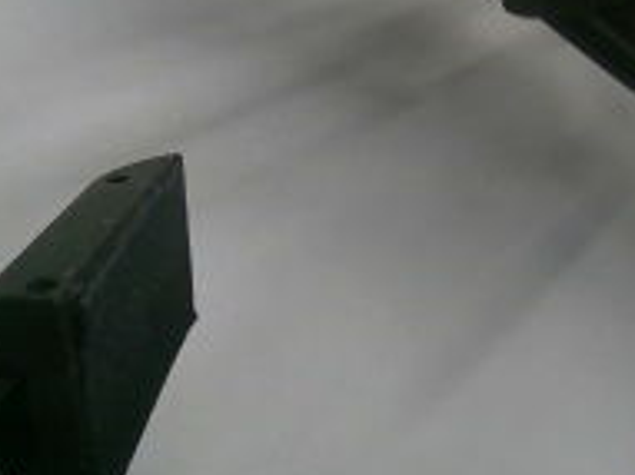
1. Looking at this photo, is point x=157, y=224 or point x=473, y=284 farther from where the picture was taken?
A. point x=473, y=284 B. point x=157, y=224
A
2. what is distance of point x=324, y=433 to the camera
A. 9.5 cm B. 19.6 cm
B
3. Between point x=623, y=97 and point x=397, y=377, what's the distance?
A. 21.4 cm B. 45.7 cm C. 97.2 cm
A
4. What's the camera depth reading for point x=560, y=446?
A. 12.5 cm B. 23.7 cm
B
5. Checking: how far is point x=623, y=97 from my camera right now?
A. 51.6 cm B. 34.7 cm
B
